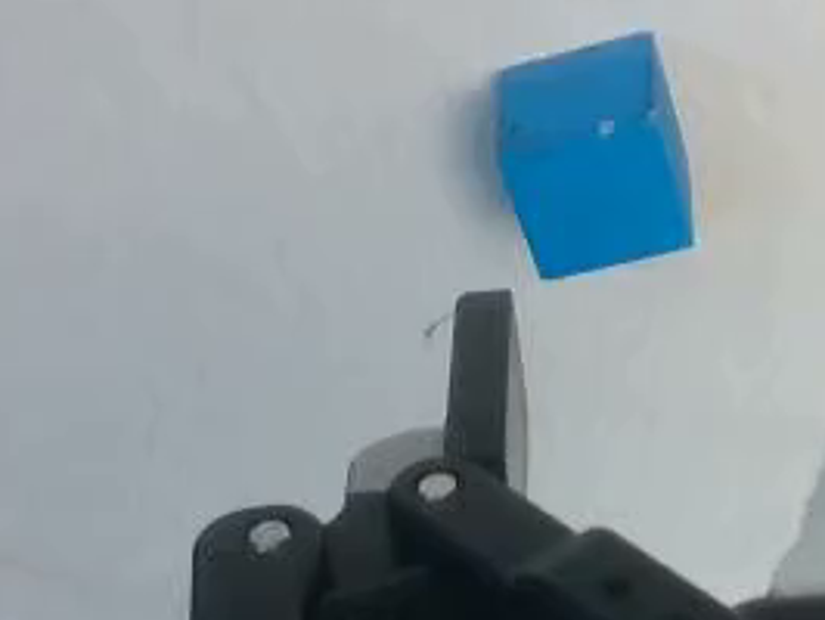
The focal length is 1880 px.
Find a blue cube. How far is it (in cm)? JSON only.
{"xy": [590, 141], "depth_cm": 55.2}
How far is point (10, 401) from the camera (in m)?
0.692
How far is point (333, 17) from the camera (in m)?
0.581
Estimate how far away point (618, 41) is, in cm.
58.5
